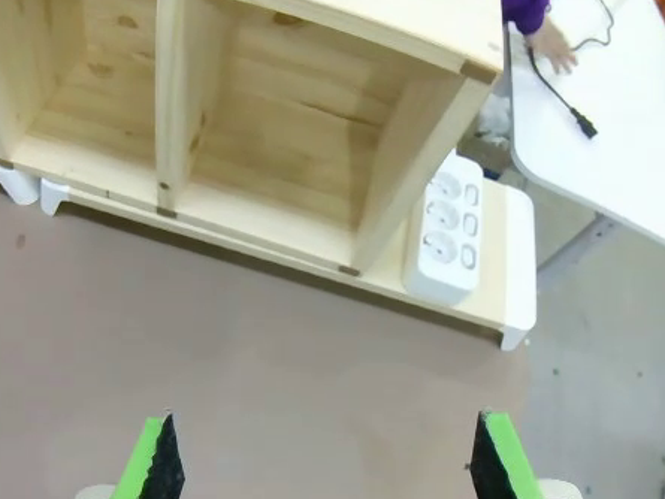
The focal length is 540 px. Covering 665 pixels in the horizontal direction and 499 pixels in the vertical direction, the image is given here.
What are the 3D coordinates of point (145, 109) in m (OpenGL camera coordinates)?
(-0.202, 0.154, -0.555)

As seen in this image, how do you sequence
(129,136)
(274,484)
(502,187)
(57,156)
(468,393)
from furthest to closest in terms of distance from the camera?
(502,187) > (468,393) > (129,136) > (57,156) > (274,484)

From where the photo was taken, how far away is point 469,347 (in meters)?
0.598

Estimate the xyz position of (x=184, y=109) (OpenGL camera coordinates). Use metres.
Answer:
(-0.117, 0.112, -0.411)

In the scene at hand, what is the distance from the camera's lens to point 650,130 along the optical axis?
3.281ft

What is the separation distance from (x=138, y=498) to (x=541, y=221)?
213.0 cm

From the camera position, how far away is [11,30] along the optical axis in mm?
397

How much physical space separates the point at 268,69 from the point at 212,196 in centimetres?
15.5

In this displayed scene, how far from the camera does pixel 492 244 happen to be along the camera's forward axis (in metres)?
0.618

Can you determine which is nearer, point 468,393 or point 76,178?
point 76,178

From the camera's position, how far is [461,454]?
1.750ft

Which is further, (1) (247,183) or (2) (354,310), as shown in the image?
(2) (354,310)

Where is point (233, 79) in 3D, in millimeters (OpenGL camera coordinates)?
(-109, 190, -579)

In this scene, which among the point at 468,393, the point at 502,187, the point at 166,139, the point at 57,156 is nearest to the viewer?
the point at 166,139

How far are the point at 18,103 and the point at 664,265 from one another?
99.95 inches

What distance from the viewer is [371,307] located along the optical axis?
58.9 cm

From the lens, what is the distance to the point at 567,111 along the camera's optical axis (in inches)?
36.22

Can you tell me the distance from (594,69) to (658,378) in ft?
4.682

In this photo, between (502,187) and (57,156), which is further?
(502,187)

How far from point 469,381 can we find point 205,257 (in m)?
0.320

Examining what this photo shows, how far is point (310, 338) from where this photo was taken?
0.553 meters

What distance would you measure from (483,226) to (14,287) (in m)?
0.529

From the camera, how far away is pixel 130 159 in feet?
1.713
